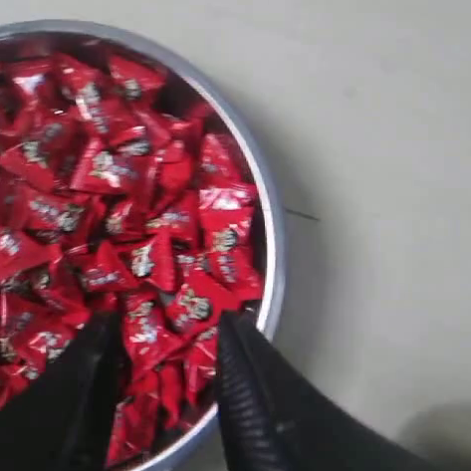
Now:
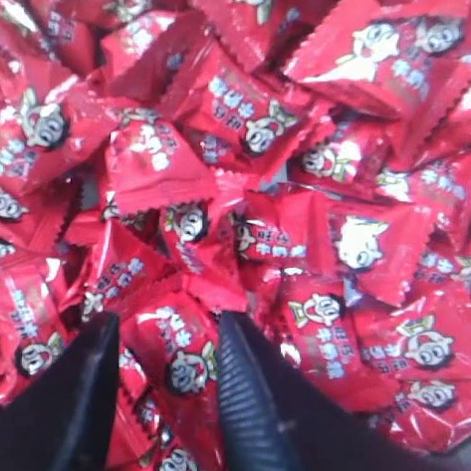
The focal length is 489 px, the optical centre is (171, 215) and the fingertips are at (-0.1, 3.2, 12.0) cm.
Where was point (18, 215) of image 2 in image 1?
out of view
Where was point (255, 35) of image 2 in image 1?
[44, 174]
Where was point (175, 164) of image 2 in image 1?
[23, 249]
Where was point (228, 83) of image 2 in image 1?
[39, 201]
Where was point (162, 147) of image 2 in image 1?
[14, 243]
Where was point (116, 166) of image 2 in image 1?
out of view
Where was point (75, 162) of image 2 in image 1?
out of view
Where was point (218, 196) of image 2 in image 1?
[51, 259]
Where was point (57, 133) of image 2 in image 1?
out of view
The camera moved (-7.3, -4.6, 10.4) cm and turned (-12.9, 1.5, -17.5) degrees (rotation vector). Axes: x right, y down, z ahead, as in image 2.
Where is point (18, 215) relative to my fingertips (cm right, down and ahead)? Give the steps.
In image 1: out of view, so can't triangulate
Depth by eye ~ 14.6 cm
Right of the camera = (x - centre x) * depth / focal length = (18 - 171) * 14.6 / 489 = -4.6 cm
Down from the camera = (y - centre y) * depth / focal length = (215 - 215) * 14.6 / 489 = 0.0 cm
Offset = (right, down, depth) - fingertips = (-4.6, 0.0, 14.6) - (-0.1, 3.2, 12.0) = (-4.5, -3.2, 2.6) cm
Is that point where the fingertips would close? no
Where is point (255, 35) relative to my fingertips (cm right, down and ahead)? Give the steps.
In image 1: (44, 174)
Lens distortion: small
Corrected for the turn = (44, 174) rotated by (12.9, -1.5, 17.5) degrees = (60, 18)
Parallax in x = 60 - 255 = -195 px
Pixels from centre = 60 - 171 = -111 px
Depth = (focal length * move right - pixels from centre * move ahead) / parallax = (489 * (-7.3) - (-111) * 10.4) / (-195) = (-3569.7 - (-1154.4)) / (-195) = -2415.3 / (-195) = 12.4 cm
Right of the camera = (x - centre x) * depth / focal length = (255 - 171) * 12.4 / 489 = 2.1 cm
Down from the camera = (y - centre y) * depth / focal length = (35 - 215) * 12.4 / 489 = -4.6 cm
Offset = (right, down, depth) - fingertips = (2.1, -4.6, 12.4) - (-0.1, 3.2, 12.0) = (2.2, -7.8, 0.4) cm
Is that point where the fingertips would close? no
